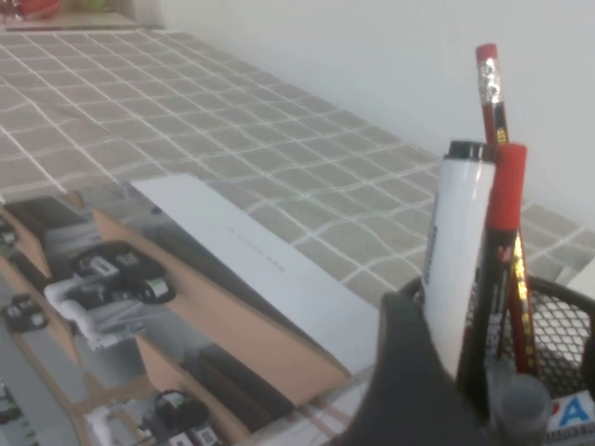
- Looking at this photo, what's the depth of the spot at pixel (530, 356), in metres?
= 0.186
- Which one is more distant from the lens: the white marker located at (456, 251) or the spot at pixel (575, 163)?
= spot at pixel (575, 163)
- Determine whether the spot at pixel (303, 198) is positioned farther from the camera than the spot at pixel (151, 344).
= yes
- Between the spot at pixel (31, 354) and the spot at pixel (320, 160), what's closest to the camera?
= spot at pixel (31, 354)
- distance camera the spot at pixel (429, 360)
(in metres)
= 0.083
